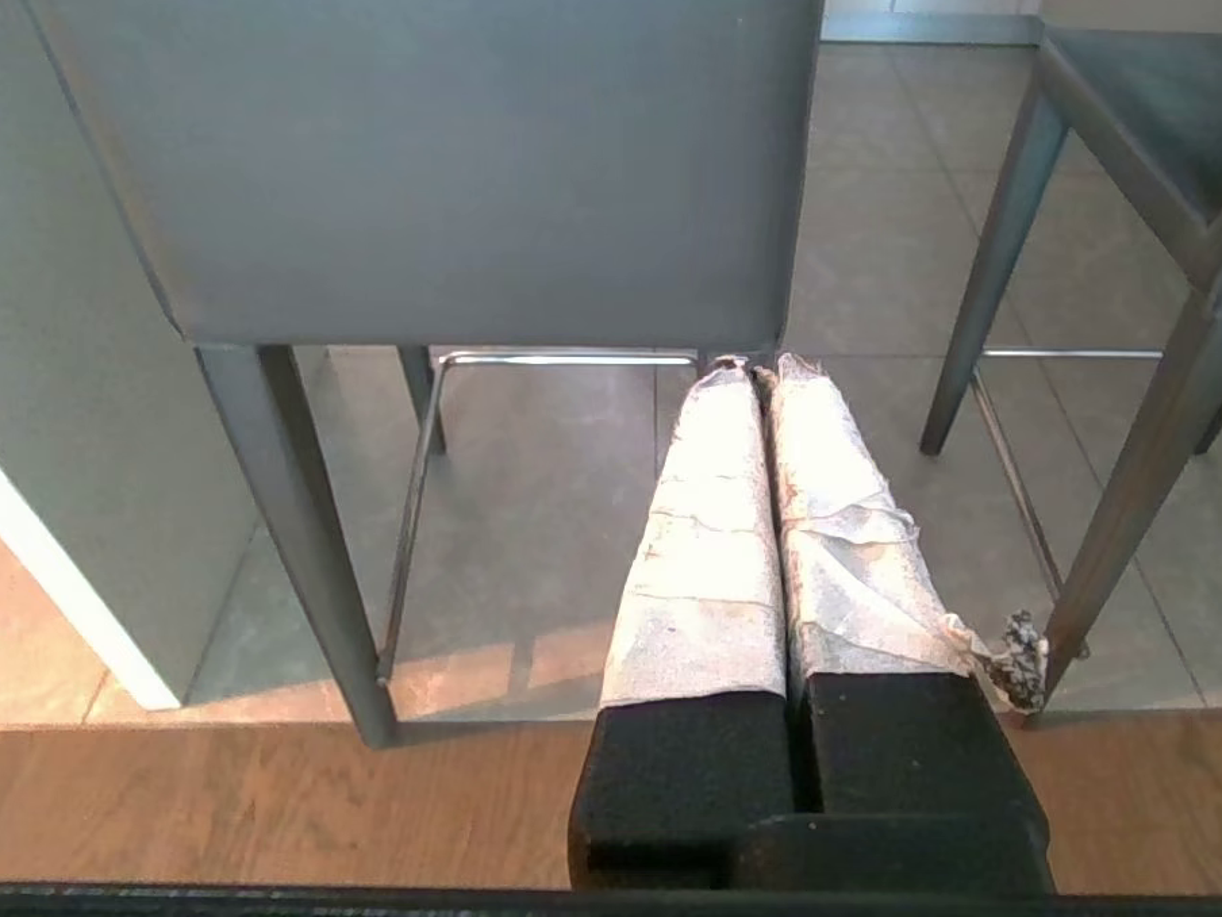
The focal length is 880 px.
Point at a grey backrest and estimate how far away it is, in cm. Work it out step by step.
Position in the image: (445, 141)
Opposite edges: (95, 146), (804, 146)
Apparent size = 804 − 95 = 709 px
Actual size ≈ 35.4 cm
Distance from the camera = focal length × actual size ÷ apparent size = 880 × 35.4 ÷ 709 = 43.9 cm
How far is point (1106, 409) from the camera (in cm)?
128.1
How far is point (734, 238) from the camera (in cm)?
47.1
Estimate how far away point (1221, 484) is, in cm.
117.9
